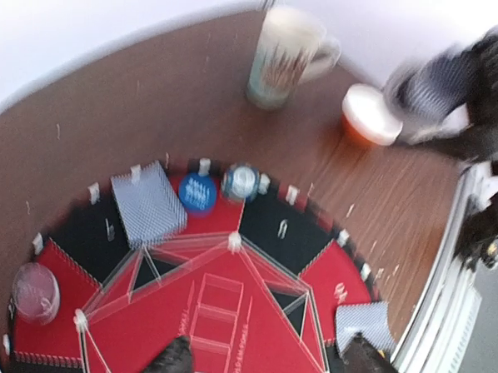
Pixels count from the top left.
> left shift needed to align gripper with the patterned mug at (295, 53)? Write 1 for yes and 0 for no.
0
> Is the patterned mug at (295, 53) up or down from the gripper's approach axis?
up
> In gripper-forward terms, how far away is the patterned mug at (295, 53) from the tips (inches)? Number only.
13.7
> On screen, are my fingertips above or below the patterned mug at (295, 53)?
below
